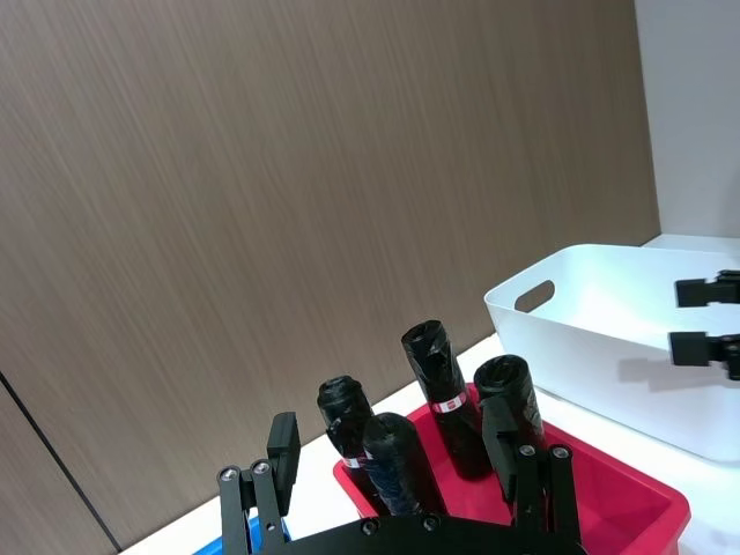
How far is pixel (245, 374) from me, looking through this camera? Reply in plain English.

Pixel (245, 374) has a depth from the camera of 0.542 m.

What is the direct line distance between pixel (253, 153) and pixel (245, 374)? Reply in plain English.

Between pixel (253, 153) and pixel (245, 374), the distance is 0.258 m.

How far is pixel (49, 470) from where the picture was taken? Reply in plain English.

From the viewpoint of this photo, pixel (49, 470) is 0.463 m away.

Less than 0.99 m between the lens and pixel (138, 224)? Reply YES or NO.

YES

